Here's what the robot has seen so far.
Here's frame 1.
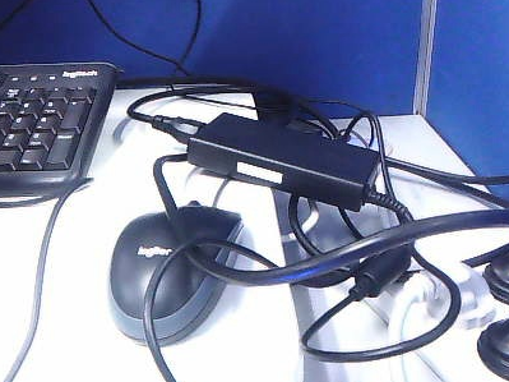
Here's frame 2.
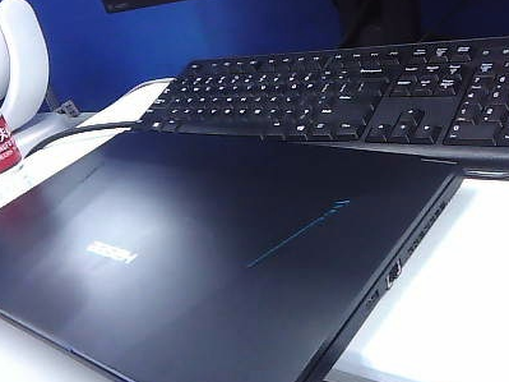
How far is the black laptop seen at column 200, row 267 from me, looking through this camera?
36.1 centimeters
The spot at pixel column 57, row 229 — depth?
45.5 centimeters
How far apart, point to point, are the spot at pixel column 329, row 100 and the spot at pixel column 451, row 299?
26.2 centimeters
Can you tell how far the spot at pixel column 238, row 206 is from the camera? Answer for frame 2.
41.4 centimeters
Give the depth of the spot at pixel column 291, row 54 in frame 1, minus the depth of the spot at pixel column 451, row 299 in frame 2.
31.3 centimeters
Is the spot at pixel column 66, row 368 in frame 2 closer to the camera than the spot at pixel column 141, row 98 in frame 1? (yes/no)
yes
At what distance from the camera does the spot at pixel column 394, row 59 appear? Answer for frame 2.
54.1 centimeters
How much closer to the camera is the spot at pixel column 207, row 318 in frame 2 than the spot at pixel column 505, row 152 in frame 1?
14.1 centimeters
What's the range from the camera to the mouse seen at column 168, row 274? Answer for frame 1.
27.0 centimeters
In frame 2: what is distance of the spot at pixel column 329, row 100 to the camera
53.6 centimeters
